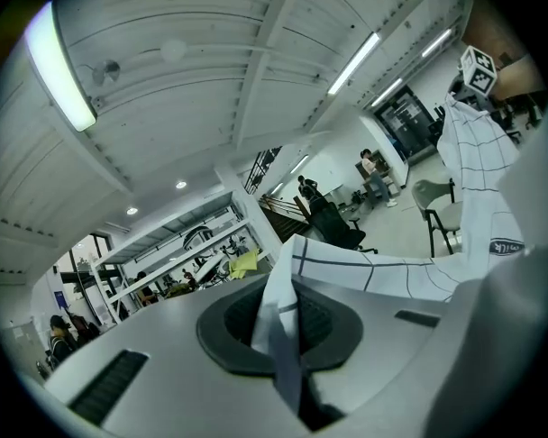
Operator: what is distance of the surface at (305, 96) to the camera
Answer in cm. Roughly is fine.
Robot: Roughly 193 cm.
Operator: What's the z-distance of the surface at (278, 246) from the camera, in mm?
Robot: Roughly 2015 mm.
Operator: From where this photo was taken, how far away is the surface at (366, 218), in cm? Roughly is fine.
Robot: Roughly 302 cm.
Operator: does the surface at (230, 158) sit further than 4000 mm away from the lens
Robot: No.
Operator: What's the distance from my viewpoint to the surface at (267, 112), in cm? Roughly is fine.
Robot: Roughly 192 cm.
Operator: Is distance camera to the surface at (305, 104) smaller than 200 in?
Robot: Yes.
